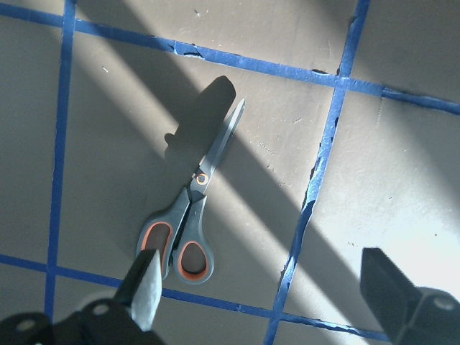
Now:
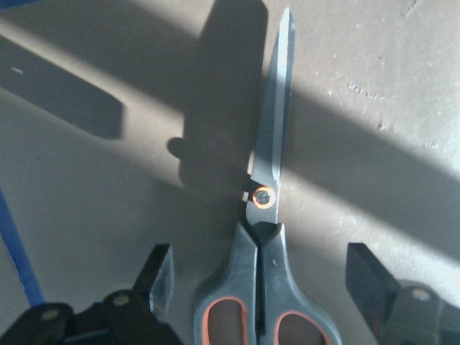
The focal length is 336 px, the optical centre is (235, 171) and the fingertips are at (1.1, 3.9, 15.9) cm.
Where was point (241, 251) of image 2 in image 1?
[181, 201]
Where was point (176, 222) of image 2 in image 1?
[153, 174]
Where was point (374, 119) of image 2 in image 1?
[266, 162]
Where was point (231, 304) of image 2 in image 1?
[165, 227]
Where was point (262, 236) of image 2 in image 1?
[194, 197]
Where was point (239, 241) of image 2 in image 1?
[182, 196]
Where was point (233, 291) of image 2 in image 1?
[169, 220]
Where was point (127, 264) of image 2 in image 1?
[119, 186]
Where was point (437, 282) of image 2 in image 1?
[272, 253]
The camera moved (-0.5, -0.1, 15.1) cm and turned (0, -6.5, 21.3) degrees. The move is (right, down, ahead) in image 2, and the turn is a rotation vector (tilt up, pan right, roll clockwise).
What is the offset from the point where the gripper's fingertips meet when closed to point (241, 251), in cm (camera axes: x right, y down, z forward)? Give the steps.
In image 1: (181, 201)
Lens distortion: small
With the camera's turn undone = (181, 201) rotated by (0, 6.5, -21.3) degrees = (233, 211)
Shift in y = 211 - 251 = -40 px
Pixels from centre = 211 - 171 = 40 px
Depth = (focal length * move down - pixels from centre * move ahead) / shift = (336 * (-0.1) - 40 * 15.1) / (-40) = (-33.6 - 604) / (-40) = -637.6 / (-40) = 15.9 cm
Right of the camera = (x - centre x) * depth / focal length = (241 - 235) * 15.9 / 336 = 0.3 cm
Down from the camera = (y - centre y) * depth / focal length = (251 - 171) * 15.9 / 336 = 3.8 cm
Offset = (right, down, depth) - fingertips = (0.3, 3.8, 15.9) - (1.1, 3.9, 15.9) = (-0.8, -0.1, 0.0) cm
Between the fingers? yes
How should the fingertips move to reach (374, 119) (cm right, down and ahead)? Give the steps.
In image 1: (266, 162)
Lens distortion: small
With the camera's turn undone = (266, 162) rotated by (0, 6.5, -21.3) degrees = (299, 144)
Shift in x = 299 - 374 = -75 px
Pixels from centre = 299 - 235 = 64 px
Depth = (focal length * move right - pixels from centre * move ahead) / shift = (336 * (-0.5) - 64 * 15.1) / (-75) = (-168 - 966.4) / (-75) = -1134.4 / (-75) = 15.1 cm
Right of the camera = (x - centre x) * depth / focal length = (374 - 235) * 15.1 / 336 = 6.2 cm
Down from the camera = (y - centre y) * depth / focal length = (119 - 171) * 15.1 / 336 = -2.3 cm
Offset = (right, down, depth) - fingertips = (6.2, -2.3, 15.1) - (1.1, 3.9, 15.9) = (5.1, -6.2, -0.8) cm
Between the fingers? no
